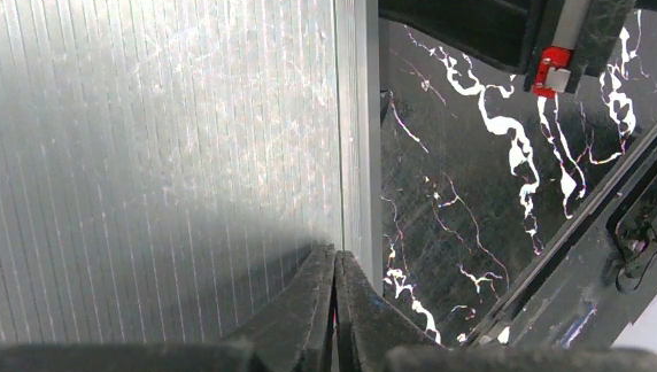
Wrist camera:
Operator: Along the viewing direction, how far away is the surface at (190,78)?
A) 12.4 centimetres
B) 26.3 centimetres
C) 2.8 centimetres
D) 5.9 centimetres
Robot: A) 12.4 centimetres
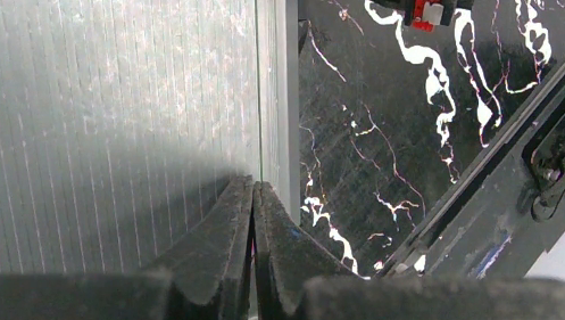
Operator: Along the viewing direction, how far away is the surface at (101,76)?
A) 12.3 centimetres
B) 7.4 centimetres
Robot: A) 12.3 centimetres
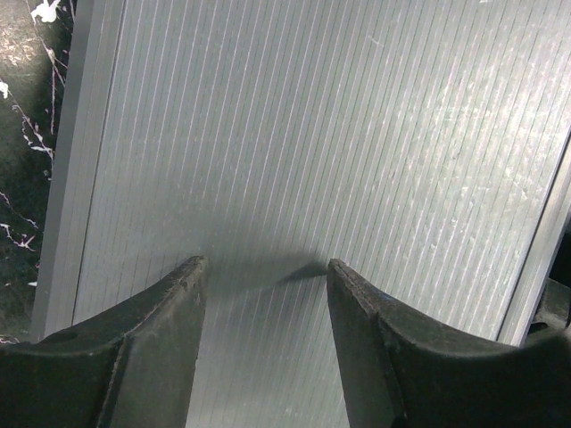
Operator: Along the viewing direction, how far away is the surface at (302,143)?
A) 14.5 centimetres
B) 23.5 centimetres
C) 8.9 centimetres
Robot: A) 14.5 centimetres
